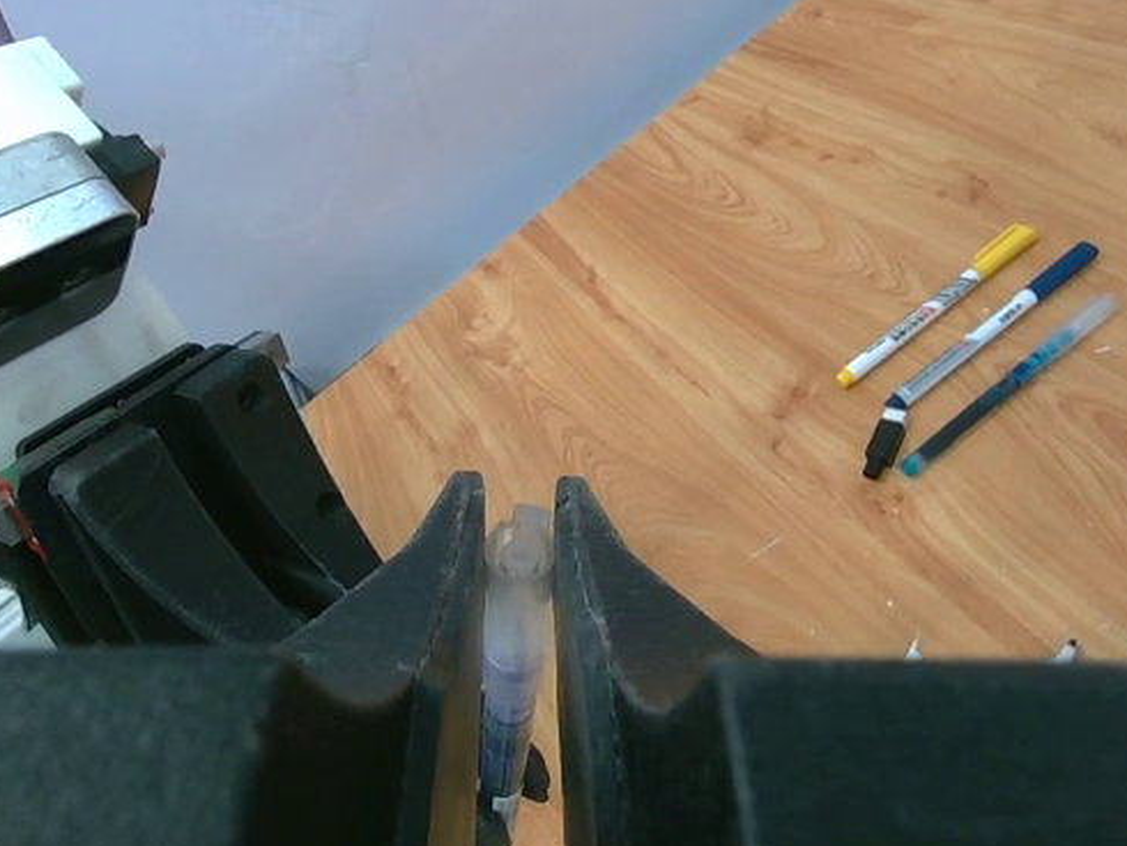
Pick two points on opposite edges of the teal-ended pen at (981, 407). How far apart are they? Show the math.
Actual size ≈ 14.4 cm
Opposite edges: (904, 472), (1113, 299)
Size in the image = √((1113 − 904)² + (472 − 299)²) = 271 px
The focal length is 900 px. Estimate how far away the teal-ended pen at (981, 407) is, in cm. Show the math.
Distance = focal length × actual size / size in the image = 900 × 14.4 / 271 = 47.8 cm
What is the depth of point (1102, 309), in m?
0.467
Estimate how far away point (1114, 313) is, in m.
0.467
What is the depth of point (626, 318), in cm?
64.4
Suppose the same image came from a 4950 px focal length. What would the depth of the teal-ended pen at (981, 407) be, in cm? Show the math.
Distance = focal length × actual size / size in the image = 4950 × 14.4 / 271 = 263.0 cm
